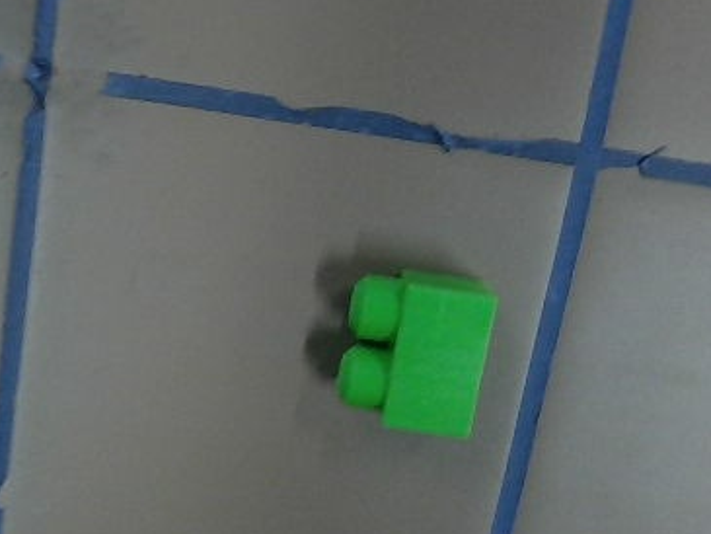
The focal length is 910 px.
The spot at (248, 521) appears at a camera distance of 42.7 cm.
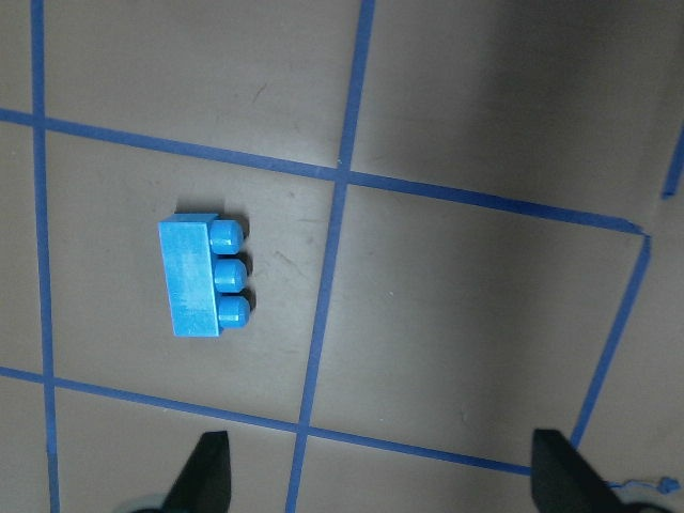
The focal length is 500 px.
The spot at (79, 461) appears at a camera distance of 48.6 cm.
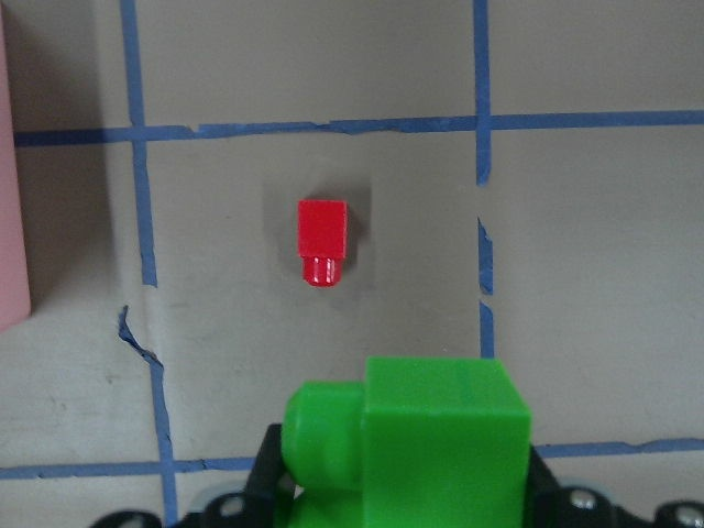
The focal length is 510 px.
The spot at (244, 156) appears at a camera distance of 35.1 cm.
